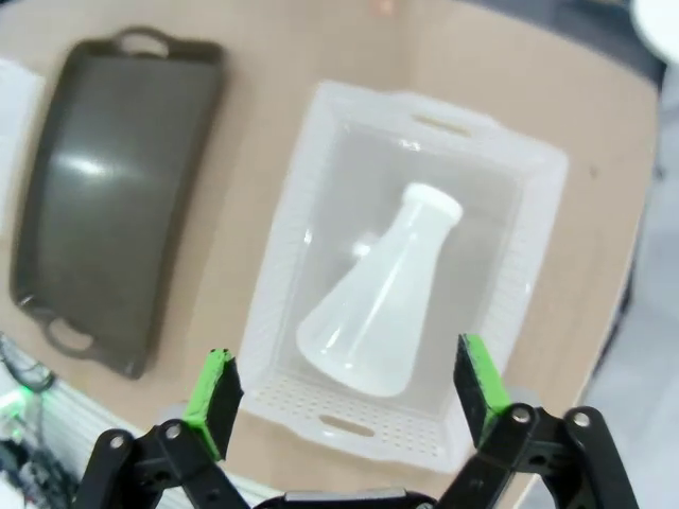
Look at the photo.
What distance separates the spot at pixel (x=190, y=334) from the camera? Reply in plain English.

The spot at pixel (x=190, y=334) sits 403 millimetres from the camera.

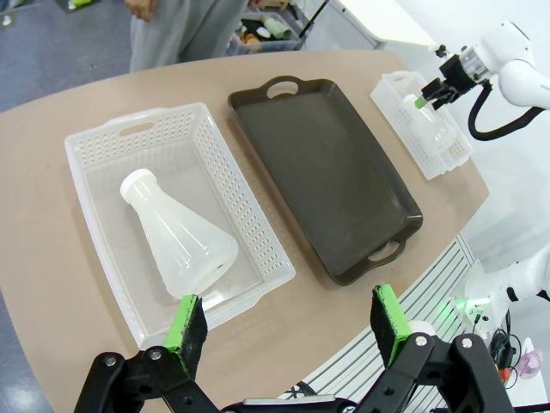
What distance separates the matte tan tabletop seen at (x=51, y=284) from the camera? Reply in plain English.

The matte tan tabletop seen at (x=51, y=284) sits 328 millimetres from the camera.

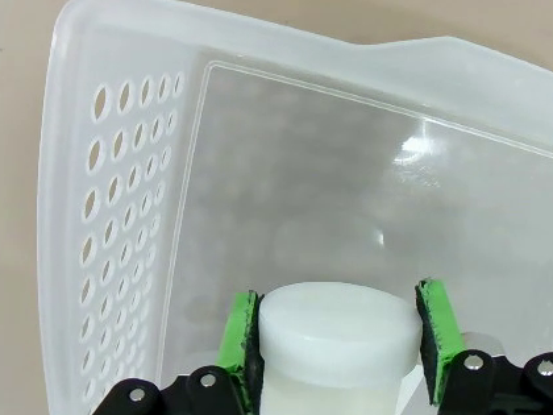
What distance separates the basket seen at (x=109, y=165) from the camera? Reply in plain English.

The basket seen at (x=109, y=165) sits 110 millimetres from the camera.

